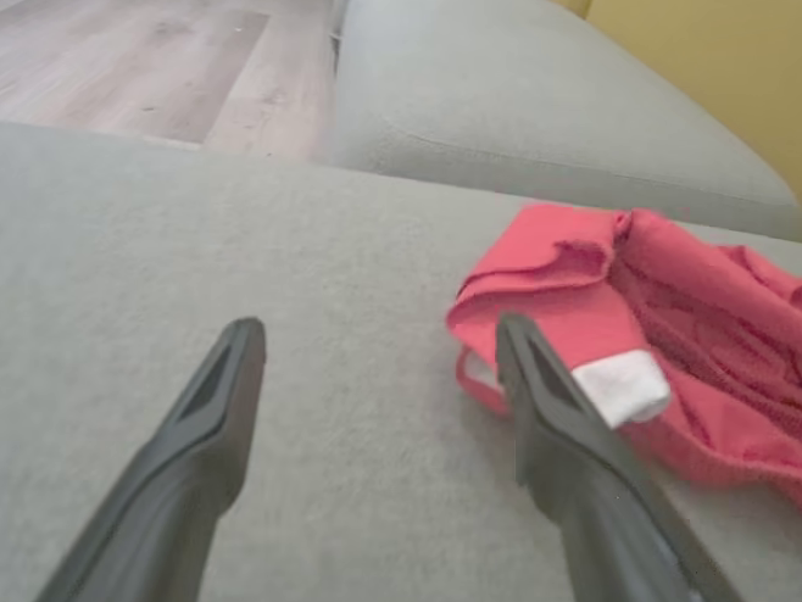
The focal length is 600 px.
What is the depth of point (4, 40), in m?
1.57
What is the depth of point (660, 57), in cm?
118.3
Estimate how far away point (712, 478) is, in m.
0.23
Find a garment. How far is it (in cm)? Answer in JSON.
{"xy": [797, 412], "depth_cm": 24.1}
